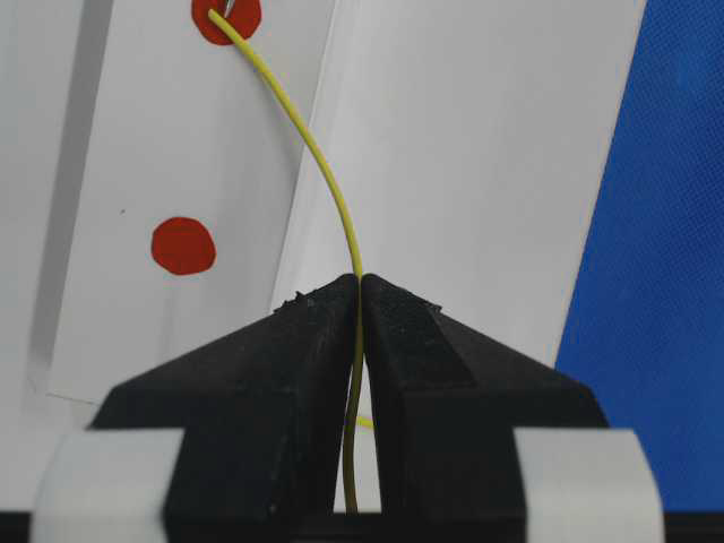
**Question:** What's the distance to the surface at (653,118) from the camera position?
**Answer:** 214 mm

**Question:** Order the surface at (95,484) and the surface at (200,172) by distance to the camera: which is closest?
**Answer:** The surface at (95,484)

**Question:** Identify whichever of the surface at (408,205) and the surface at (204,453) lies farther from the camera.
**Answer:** The surface at (408,205)

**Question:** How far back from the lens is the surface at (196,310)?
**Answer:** 190 mm

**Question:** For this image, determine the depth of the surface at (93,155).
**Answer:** 182 mm

